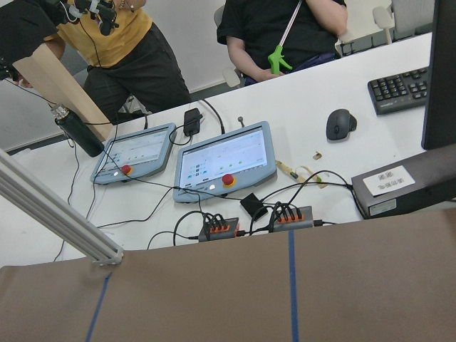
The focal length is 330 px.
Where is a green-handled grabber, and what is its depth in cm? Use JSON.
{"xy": [276, 60], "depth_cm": 134.4}
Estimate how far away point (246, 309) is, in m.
0.54
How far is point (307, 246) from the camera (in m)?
0.57
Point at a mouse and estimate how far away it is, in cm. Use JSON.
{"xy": [340, 124], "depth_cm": 83.4}
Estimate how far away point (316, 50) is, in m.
1.39
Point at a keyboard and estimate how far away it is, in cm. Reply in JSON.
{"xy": [401, 92], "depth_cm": 84.4}
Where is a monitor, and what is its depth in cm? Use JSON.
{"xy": [439, 128], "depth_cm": 52.8}
